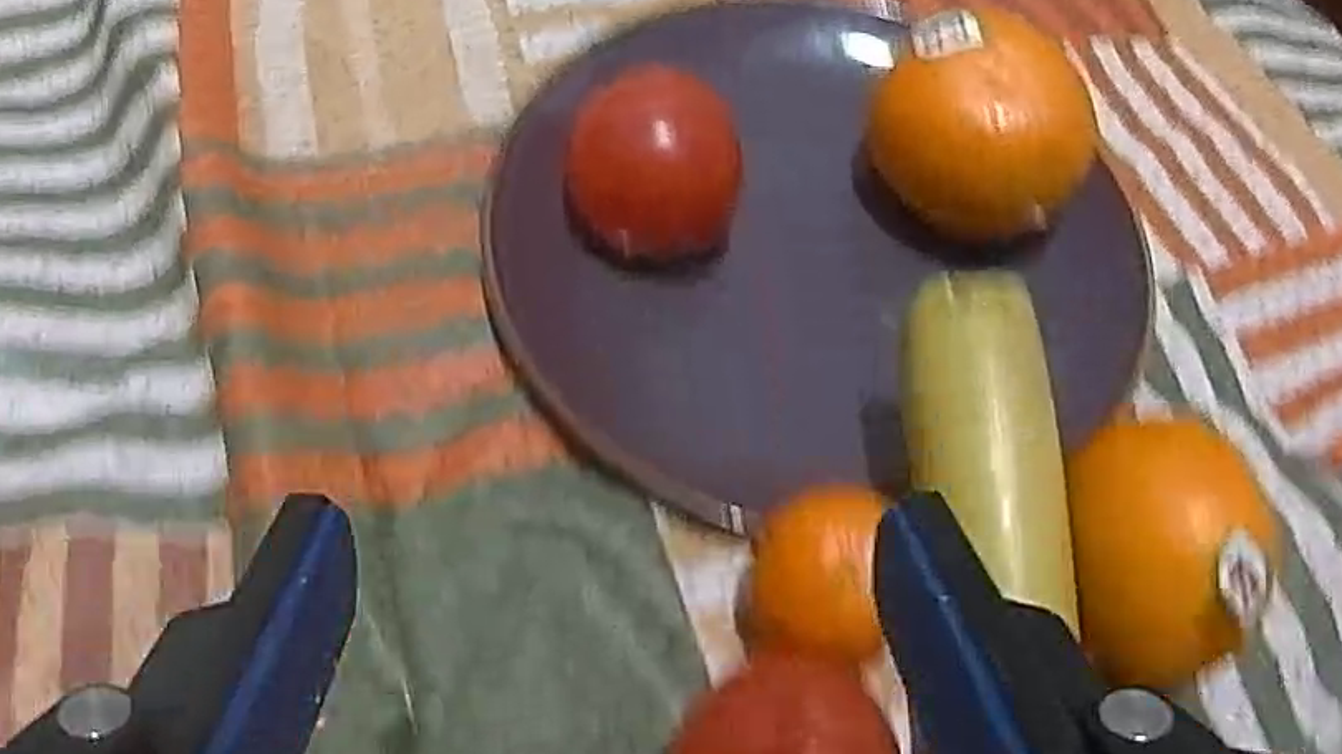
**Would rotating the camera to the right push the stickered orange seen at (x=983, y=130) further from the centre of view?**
no

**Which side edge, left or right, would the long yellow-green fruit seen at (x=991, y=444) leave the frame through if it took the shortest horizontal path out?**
right

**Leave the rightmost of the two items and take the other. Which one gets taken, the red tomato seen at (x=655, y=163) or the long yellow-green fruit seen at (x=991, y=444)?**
the red tomato

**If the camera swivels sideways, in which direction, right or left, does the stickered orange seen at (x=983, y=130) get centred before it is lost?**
right

